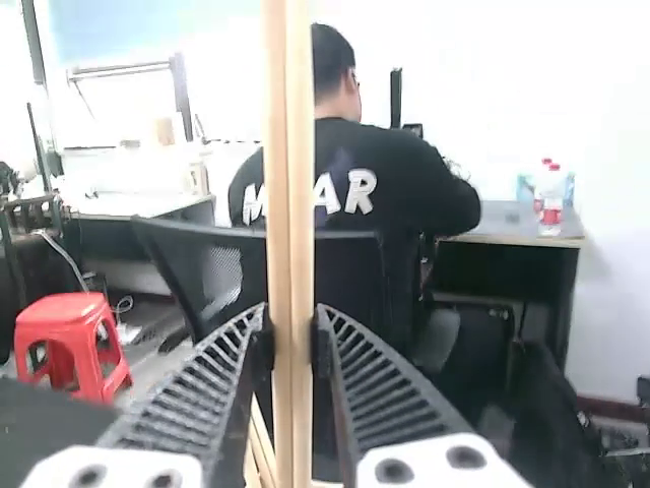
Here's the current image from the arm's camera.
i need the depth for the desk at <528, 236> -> approx. 1.20 m
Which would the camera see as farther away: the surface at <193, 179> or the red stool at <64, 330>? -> the surface at <193, 179>
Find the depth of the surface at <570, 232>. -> approx. 1.20 m
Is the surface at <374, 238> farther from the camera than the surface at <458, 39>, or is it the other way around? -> the surface at <458, 39>
